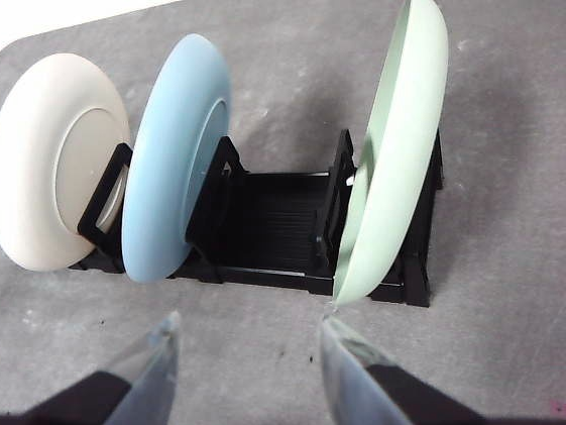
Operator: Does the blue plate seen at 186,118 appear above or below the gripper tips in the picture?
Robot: above
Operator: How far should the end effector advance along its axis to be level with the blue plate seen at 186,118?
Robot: 7.1 inches
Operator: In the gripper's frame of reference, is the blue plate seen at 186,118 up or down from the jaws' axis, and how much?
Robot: up 1.6 inches
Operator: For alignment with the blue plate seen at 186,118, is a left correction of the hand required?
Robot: yes
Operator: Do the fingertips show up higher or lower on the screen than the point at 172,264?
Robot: lower
